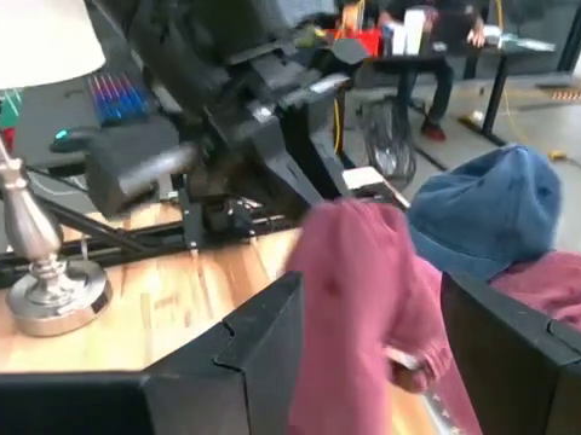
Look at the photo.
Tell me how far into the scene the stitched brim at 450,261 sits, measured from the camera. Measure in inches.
About 17.0 in.
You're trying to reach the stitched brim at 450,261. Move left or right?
I'd say right.
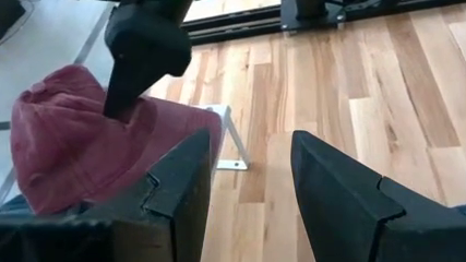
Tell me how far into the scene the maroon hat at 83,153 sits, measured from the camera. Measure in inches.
About 13.8 in.
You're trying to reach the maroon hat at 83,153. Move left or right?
I'd say left.
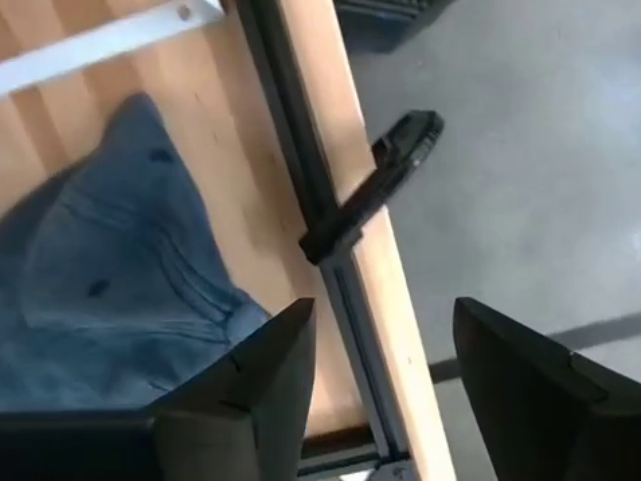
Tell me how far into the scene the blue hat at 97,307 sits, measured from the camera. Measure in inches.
About 8.8 in.
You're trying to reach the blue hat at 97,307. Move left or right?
I'd say left.
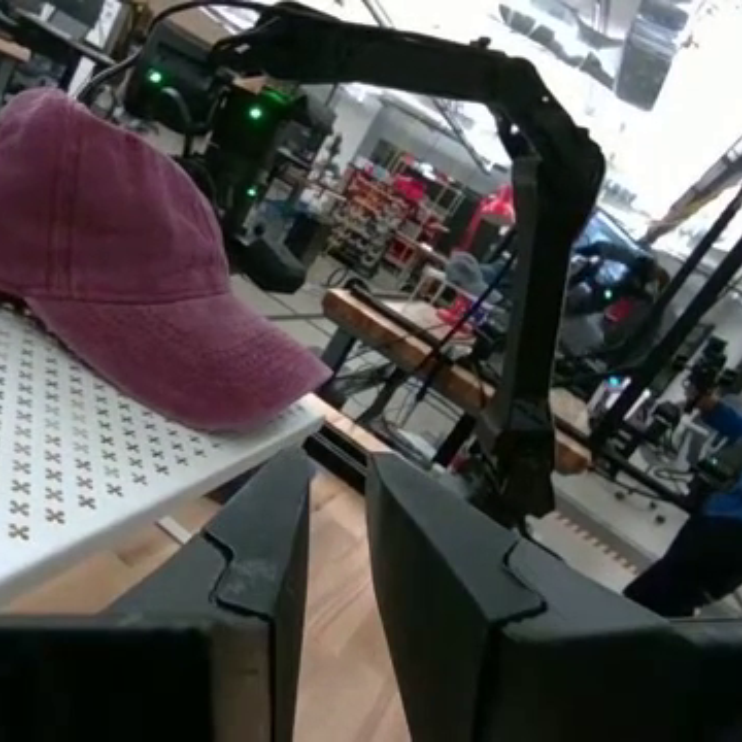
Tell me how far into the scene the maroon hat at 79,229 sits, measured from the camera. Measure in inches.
About 12.6 in.
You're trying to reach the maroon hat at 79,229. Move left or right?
I'd say left.
